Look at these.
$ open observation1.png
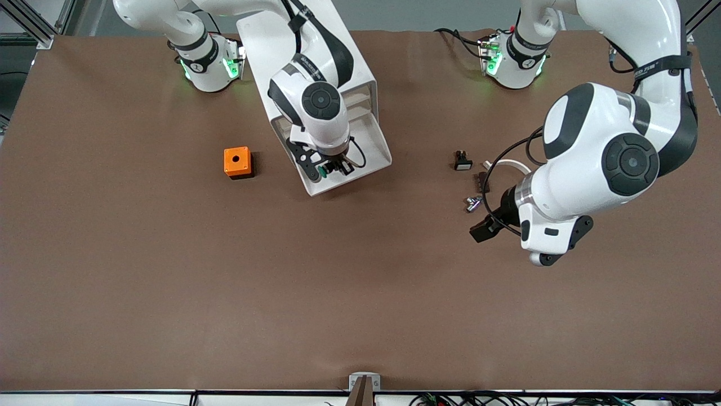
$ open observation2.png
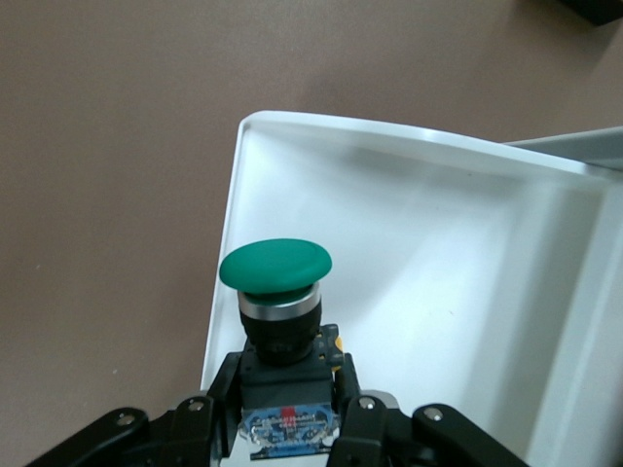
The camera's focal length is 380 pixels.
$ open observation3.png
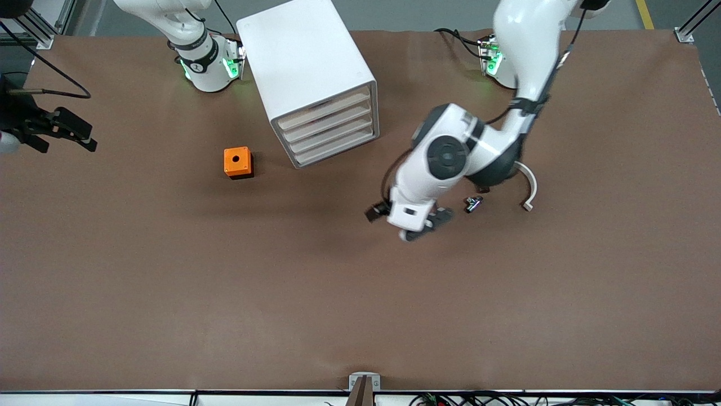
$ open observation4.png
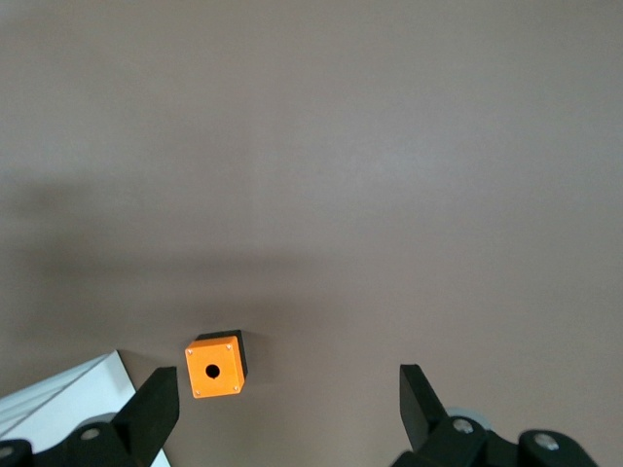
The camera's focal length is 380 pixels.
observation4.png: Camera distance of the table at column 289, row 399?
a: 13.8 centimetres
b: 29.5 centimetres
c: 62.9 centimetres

c

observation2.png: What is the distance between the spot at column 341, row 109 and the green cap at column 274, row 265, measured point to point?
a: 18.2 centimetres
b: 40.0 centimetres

a

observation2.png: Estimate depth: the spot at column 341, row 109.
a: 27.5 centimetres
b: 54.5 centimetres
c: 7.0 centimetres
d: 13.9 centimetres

a

